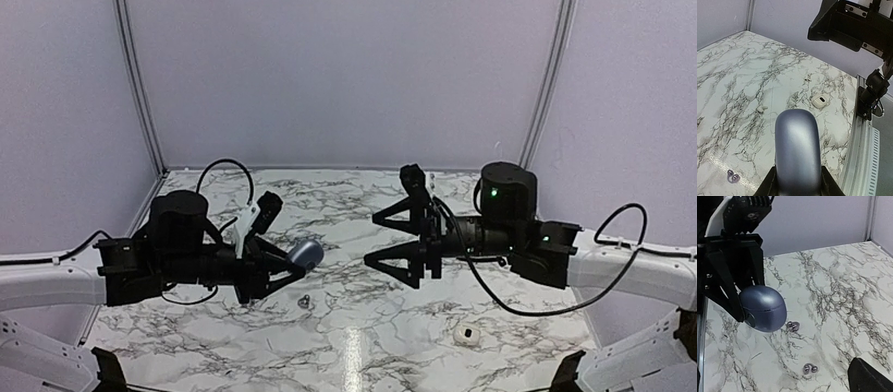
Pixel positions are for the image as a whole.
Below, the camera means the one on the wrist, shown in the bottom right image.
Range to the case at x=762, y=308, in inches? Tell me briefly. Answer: It's about 6.7 in away.
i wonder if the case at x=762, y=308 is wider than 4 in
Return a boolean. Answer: False
